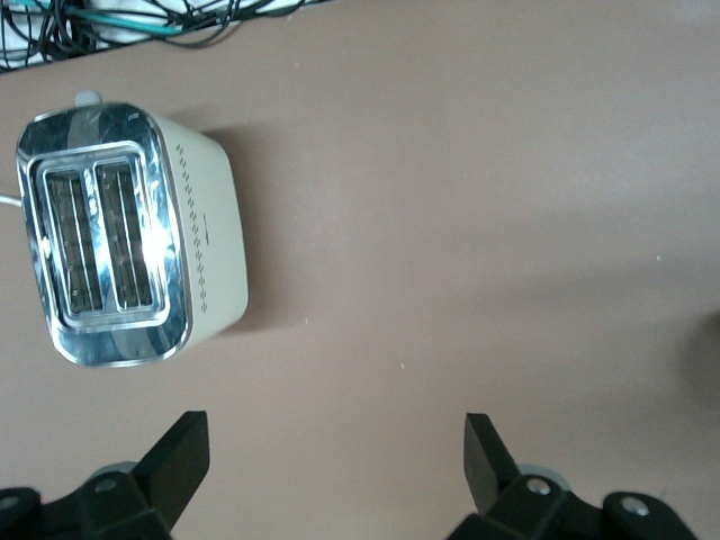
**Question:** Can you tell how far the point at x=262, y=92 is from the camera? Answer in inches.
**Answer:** That's 22.0in.

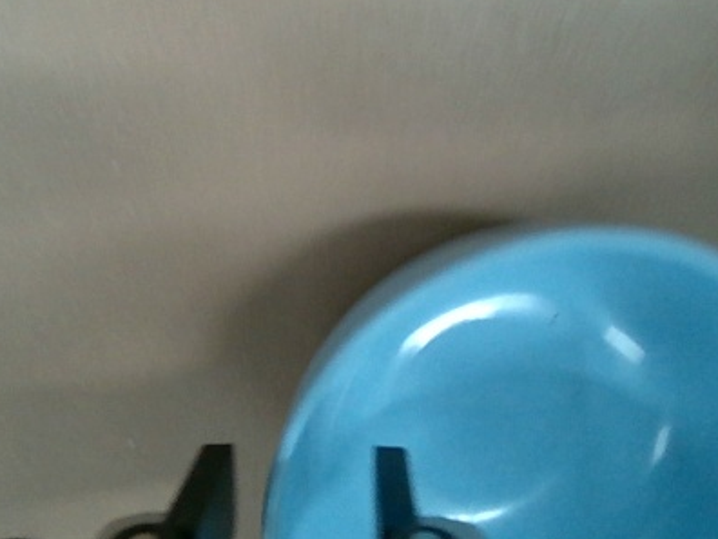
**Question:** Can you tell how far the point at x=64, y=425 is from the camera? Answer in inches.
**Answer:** That's 7.3in.

